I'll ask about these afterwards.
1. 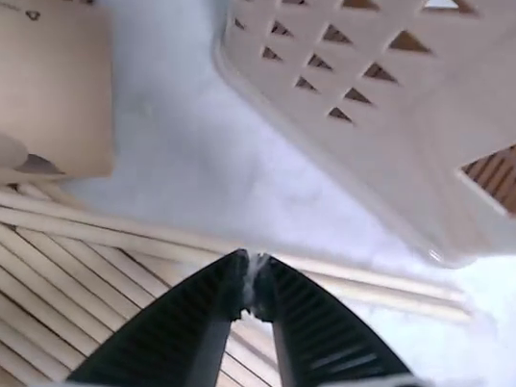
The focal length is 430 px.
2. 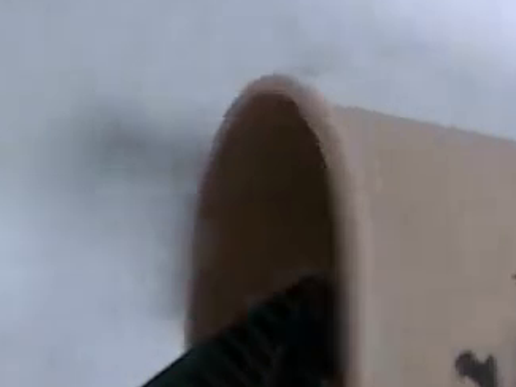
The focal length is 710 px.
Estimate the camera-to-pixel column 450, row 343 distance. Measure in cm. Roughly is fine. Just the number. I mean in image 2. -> 9
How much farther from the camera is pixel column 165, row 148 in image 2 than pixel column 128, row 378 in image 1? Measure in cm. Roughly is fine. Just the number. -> 7
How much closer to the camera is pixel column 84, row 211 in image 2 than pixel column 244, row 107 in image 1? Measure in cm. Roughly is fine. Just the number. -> 3
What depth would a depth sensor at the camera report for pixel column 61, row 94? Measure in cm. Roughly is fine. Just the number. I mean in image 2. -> 15
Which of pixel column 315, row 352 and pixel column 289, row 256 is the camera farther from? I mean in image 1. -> pixel column 289, row 256
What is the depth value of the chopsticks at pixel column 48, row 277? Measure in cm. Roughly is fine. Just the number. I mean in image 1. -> 16
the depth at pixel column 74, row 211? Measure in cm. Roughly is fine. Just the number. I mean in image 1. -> 16
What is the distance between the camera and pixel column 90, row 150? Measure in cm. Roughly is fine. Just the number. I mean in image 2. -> 15
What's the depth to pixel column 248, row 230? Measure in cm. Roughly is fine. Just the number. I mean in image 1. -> 17
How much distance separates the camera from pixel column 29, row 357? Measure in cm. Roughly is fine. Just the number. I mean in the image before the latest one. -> 15
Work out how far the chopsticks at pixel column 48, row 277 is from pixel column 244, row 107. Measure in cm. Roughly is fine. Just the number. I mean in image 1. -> 10
